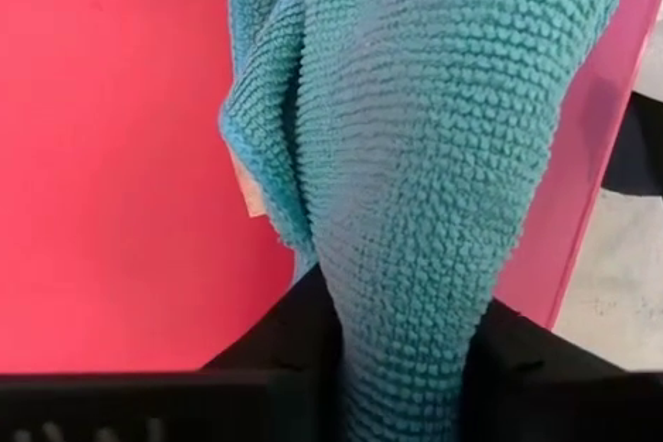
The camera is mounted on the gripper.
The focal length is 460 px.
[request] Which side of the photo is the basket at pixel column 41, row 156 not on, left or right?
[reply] Right.
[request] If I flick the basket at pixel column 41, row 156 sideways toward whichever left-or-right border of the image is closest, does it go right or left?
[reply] Left.
